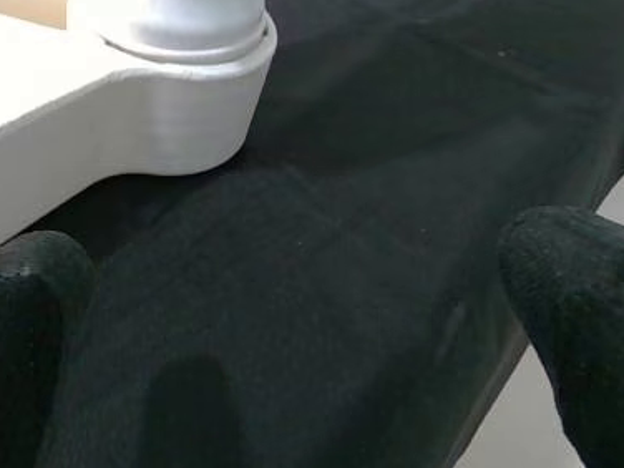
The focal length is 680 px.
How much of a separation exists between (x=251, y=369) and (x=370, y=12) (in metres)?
0.22

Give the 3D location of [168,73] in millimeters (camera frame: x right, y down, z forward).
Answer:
(-38, -43, 175)

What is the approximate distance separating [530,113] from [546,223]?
8.71 inches

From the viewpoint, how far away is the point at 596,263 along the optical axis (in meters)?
0.09

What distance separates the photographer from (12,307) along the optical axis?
0.08m

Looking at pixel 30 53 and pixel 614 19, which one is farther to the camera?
pixel 614 19

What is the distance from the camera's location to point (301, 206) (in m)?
0.22

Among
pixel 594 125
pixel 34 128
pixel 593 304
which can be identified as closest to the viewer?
pixel 593 304

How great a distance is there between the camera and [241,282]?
18.9 cm

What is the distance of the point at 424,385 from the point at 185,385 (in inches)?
2.55

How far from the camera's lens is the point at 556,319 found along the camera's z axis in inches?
3.50

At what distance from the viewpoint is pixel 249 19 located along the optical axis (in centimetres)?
18.2

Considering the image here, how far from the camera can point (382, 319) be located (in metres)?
0.20

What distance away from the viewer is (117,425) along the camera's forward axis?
0.15 meters

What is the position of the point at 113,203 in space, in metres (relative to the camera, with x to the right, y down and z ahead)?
(-0.058, -0.009, 0.193)

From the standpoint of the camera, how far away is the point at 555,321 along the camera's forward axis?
0.293 feet

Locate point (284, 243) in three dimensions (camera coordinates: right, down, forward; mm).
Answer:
(-9, 3, 203)

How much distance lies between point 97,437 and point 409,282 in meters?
0.10

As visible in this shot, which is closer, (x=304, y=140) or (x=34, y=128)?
(x=34, y=128)

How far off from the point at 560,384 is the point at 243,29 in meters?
0.13

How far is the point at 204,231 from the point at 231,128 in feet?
0.11

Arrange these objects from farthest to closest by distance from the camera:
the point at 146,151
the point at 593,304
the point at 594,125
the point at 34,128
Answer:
the point at 594,125
the point at 146,151
the point at 34,128
the point at 593,304

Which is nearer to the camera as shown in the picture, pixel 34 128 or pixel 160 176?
pixel 34 128
